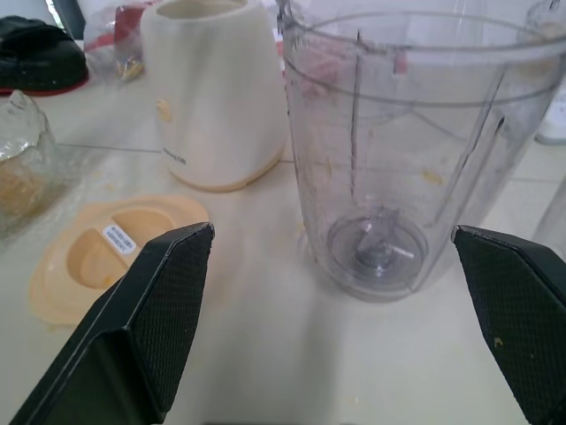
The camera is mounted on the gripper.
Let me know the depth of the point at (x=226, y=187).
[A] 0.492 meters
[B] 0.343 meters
B
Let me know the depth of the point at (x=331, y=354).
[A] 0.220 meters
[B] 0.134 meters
A
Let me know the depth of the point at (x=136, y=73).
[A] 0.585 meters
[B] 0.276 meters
A
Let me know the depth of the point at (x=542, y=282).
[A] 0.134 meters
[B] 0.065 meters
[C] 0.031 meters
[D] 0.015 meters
B
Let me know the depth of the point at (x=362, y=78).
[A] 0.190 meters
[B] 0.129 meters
B
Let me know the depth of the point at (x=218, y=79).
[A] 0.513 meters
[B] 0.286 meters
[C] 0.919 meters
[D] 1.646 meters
B
